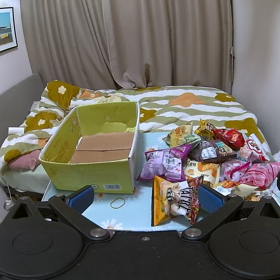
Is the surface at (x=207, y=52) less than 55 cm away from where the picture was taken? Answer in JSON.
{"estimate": false}
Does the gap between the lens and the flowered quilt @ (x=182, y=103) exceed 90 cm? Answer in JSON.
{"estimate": true}
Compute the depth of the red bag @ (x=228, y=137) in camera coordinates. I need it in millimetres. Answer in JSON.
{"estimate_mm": 435}
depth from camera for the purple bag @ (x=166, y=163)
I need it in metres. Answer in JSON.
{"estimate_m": 0.397}
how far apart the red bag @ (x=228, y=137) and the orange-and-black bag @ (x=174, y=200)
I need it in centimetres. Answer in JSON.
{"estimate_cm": 27.0}
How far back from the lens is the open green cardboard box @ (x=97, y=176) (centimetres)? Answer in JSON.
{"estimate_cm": 36.1}
